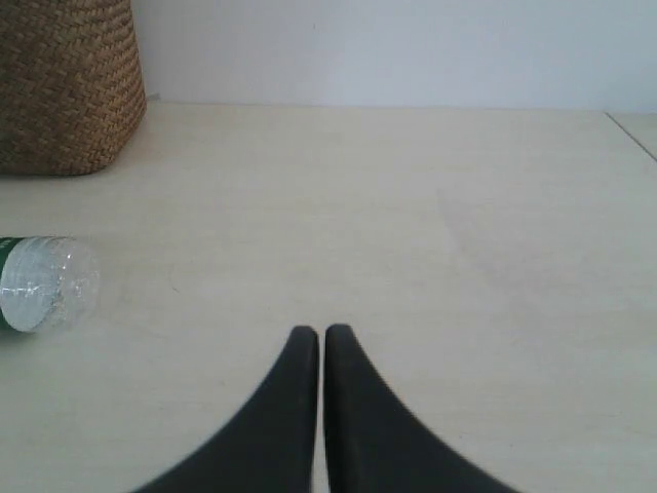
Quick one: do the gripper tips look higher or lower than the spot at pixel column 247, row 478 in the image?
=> Higher.
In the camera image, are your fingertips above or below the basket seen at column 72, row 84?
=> Below.
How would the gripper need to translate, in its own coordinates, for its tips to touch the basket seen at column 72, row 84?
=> Left by 22.2 centimeters, up by 3.1 centimeters, forward by 37.1 centimeters.
